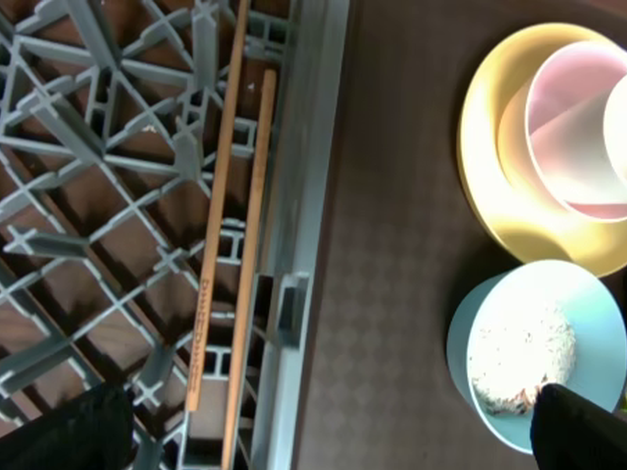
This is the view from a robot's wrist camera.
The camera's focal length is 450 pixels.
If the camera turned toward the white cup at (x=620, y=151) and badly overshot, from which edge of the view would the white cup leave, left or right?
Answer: left
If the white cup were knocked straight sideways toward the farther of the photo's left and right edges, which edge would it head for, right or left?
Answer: left
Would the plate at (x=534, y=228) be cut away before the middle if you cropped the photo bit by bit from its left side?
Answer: no
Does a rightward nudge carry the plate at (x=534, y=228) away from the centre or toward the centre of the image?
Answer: away from the centre
